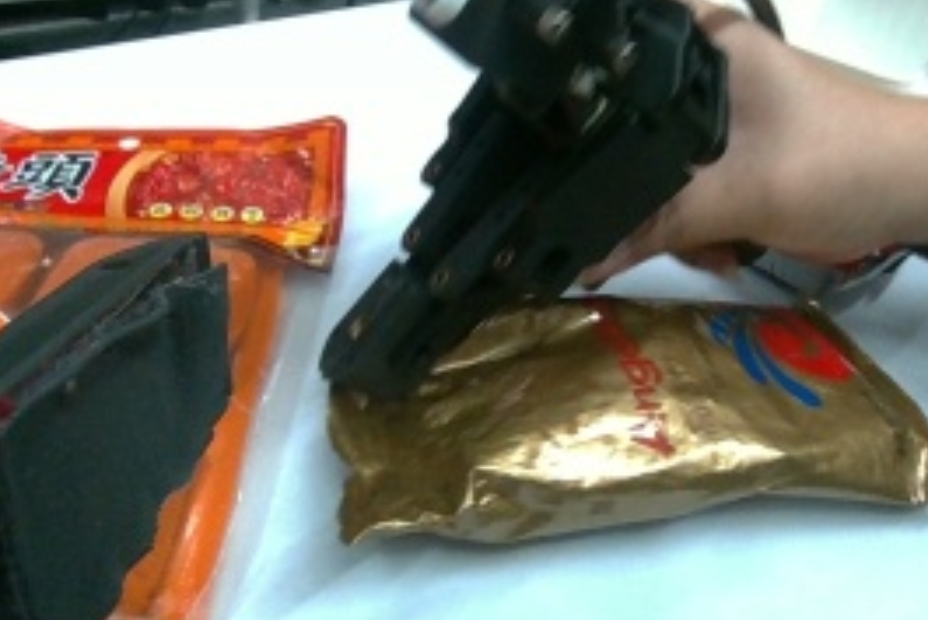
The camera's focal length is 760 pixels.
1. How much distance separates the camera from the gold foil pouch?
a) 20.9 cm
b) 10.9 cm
a)
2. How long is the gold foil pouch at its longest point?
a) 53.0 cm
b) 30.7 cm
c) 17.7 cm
c)
